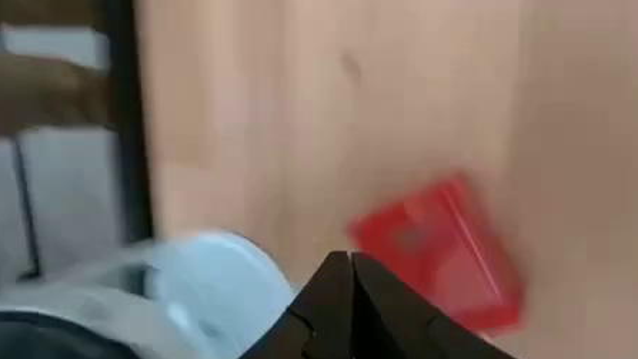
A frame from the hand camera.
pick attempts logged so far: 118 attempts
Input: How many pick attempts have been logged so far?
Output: 118 pick attempts have been logged so far.
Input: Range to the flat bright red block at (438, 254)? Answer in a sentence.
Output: Along the camera's viewing axis, the flat bright red block at (438, 254) is 18.4 cm out.
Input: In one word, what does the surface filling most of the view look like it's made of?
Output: Wood
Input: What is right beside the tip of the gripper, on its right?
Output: A red box-like object
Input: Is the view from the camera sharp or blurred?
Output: Blurred
